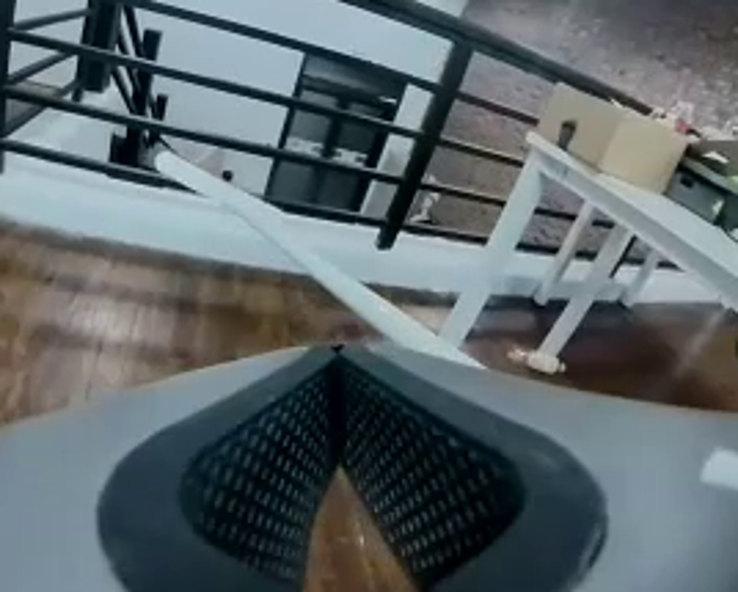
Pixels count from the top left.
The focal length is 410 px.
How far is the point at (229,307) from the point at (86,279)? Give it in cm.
42.5 centimetres.

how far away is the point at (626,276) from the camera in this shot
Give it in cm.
223.5 centimetres.

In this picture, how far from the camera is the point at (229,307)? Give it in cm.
123.3 centimetres.

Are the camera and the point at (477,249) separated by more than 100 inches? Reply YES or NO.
NO.

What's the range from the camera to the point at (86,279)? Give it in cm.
105.8 centimetres.

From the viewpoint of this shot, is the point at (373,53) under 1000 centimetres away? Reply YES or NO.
YES.

